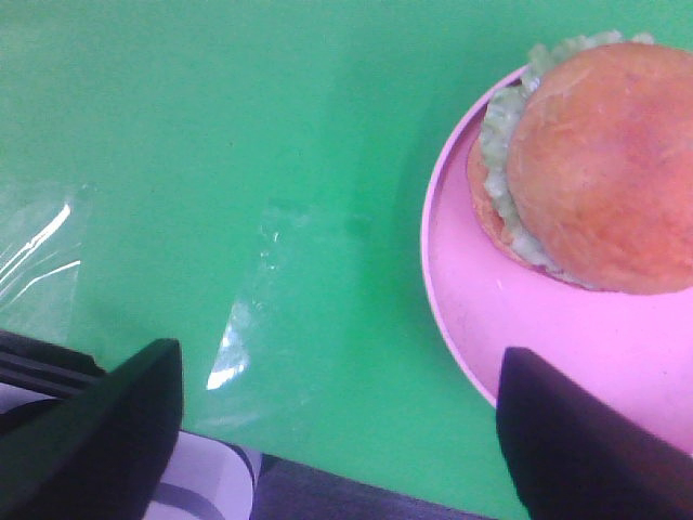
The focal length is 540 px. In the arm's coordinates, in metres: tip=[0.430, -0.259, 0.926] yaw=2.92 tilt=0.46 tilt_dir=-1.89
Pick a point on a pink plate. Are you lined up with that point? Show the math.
Pink plate: at (624, 346)
Spot straight below the gripper: (325, 331)
Gap right in the picture ≈ 0.150 m
Gap up in the picture ≈ -0.007 m
Picture right, in the arm's axes = (cos(yaw), sin(yaw)) = (cos(2.92), sin(2.92)) = (-0.976, 0.220)
Picture up, in the arm's axes = (-sin(yaw), cos(yaw)) = (-0.220, -0.976)
Move = gap right · picture right + gap up · picture up = 0.150 · (-0.976, 0.220) + (-0.007) · (-0.220, -0.976) = (-0.145, 0.040) m
New position = tip + move = (0.430, -0.259) + (-0.145, 0.040) = (0.285, -0.219) m
Distance to move = √((-0.145)² + 0.040²) = 0.150 m
Lined up (within 0.02 m)? 0.150 ≥ 0.02, so no
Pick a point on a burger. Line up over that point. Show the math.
Burger: at (580, 163)
Spot straight below the gripper: (325, 331)
Gap right in the picture ≈ 0.086 m
Gap up in the picture ≈ 0.064 m
Picture right, in the arm's axes = (cos(yaw), sin(yaw)) = (cos(2.92), sin(2.92)) = (-0.976, 0.220)
Picture up, in the arm's axes = (-sin(yaw), cos(yaw)) = (-0.220, -0.976)
Move = gap right · picture right + gap up · picture up = 0.086 · (-0.976, 0.220) + 0.064 · (-0.220, -0.976) = (-0.098, -0.044) m
New position = tip + move = (0.430, -0.259) + (-0.098, -0.044) = (0.332, -0.303) m
Distance to move = √((-0.098)² + (-0.044)²) = 0.107 m
Lined up to begin with (within 0.02 m)? 0.107 ≥ 0.02, so no
